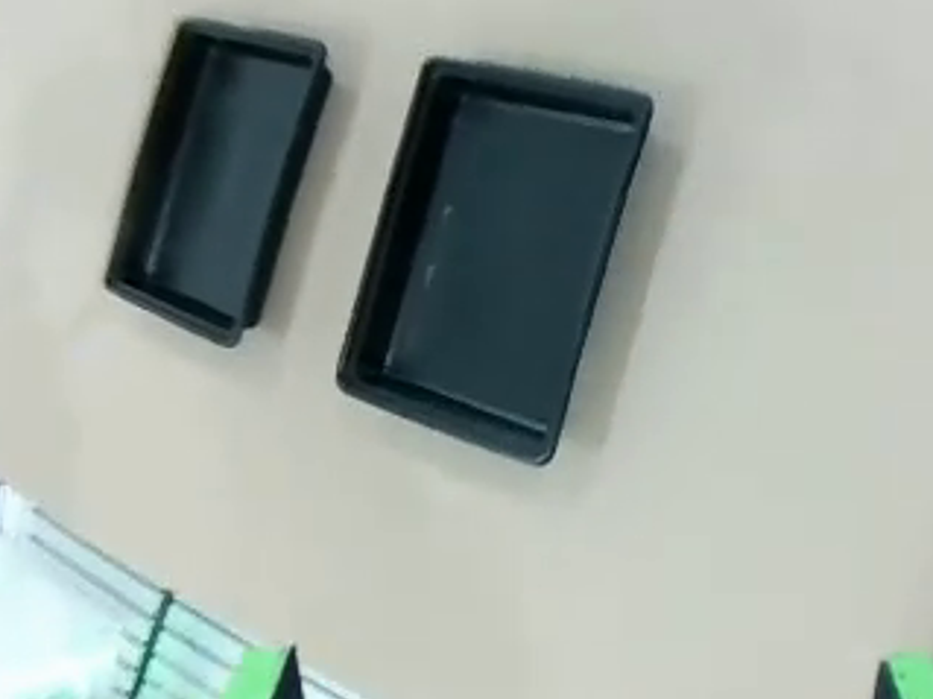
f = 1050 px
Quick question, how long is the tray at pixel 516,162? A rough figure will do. 187mm
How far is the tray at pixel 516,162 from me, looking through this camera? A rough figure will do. 549mm
